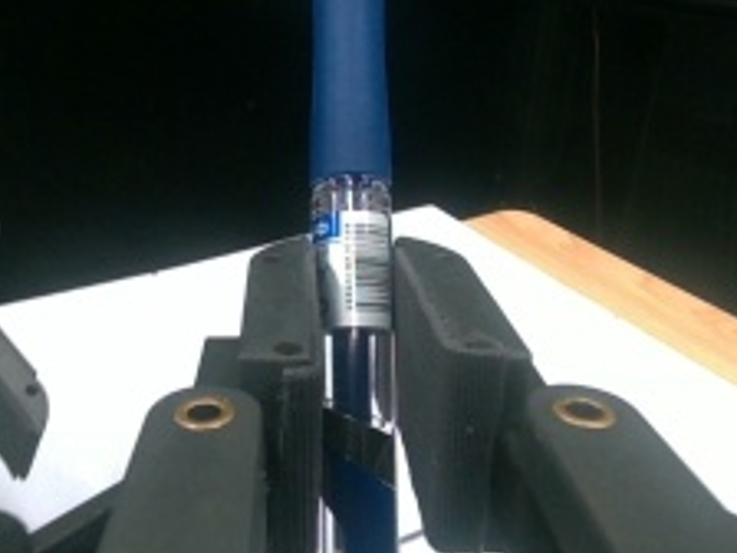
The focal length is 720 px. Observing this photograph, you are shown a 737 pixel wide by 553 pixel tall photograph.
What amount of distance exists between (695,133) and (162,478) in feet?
5.37

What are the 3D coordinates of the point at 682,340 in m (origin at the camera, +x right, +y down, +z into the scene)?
(0.203, 0.042, 0.498)

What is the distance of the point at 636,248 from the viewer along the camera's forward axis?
1656mm

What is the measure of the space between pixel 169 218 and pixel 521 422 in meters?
0.96

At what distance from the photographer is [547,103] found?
1422 millimetres

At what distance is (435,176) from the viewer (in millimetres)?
1373

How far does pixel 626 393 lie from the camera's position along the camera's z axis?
41.1 centimetres

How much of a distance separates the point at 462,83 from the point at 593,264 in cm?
81.2

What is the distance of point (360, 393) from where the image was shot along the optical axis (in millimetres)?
93

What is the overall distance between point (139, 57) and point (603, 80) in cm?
96.1

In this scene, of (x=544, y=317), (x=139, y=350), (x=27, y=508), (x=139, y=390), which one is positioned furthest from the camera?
(x=544, y=317)

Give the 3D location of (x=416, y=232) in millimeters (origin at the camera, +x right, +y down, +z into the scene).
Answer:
(36, -36, 578)

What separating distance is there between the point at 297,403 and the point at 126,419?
32.1 centimetres

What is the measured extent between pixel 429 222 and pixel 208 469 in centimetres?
54.5

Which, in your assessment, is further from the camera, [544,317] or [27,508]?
[544,317]

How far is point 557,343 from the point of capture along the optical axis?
45.2 cm

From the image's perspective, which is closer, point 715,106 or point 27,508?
point 27,508

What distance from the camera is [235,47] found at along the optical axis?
0.95m

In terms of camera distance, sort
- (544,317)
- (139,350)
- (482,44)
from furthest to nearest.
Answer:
(482,44) → (544,317) → (139,350)

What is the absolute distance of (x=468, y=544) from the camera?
0.08m

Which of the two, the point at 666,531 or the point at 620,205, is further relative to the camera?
the point at 620,205

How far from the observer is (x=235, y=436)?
0.216 ft

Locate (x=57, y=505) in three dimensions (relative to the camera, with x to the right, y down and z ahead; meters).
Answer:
(-0.142, 0.105, 0.313)
